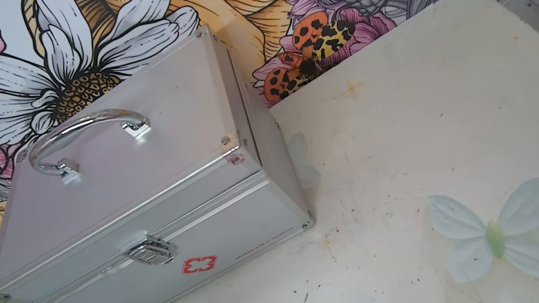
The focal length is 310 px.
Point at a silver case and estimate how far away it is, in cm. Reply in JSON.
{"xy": [143, 191], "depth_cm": 23.4}
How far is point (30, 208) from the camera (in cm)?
28.2
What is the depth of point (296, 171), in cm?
38.9
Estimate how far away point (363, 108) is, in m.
0.391
